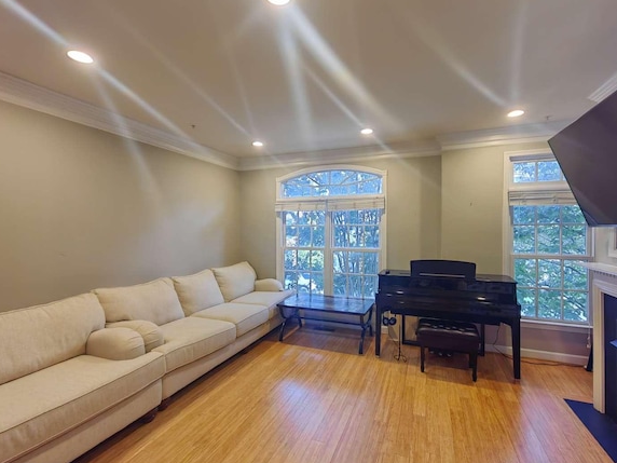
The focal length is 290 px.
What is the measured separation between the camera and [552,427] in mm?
2004

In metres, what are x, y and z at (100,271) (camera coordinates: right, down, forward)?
(-2.04, 0.39, 2.94)

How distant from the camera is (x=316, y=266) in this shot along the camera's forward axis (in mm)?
4511

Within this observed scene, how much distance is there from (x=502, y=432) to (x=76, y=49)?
3853 mm

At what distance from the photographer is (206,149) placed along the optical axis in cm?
416

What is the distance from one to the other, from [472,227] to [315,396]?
2540 mm

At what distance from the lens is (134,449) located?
1941mm

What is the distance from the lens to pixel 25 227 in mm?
2431

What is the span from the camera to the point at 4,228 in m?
2.32

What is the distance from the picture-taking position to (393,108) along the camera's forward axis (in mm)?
2709

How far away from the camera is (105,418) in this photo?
6.21 ft

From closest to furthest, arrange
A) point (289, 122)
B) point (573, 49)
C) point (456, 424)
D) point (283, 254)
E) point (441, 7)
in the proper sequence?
point (441, 7) → point (573, 49) → point (456, 424) → point (289, 122) → point (283, 254)

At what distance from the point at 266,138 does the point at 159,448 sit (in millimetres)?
3189

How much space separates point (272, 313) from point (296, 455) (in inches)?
77.4

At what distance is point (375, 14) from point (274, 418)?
9.01 feet

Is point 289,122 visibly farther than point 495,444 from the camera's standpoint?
Yes

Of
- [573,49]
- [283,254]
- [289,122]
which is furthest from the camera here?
[283,254]

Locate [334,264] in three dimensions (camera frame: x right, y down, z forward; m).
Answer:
(0.41, 0.51, 4.35)

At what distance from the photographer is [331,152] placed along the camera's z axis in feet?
13.7

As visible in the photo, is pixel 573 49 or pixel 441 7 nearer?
pixel 441 7

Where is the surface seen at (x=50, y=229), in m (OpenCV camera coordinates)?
(-2.20, -0.02, 2.58)

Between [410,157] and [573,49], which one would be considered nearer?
[573,49]

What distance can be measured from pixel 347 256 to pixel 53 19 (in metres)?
3.62
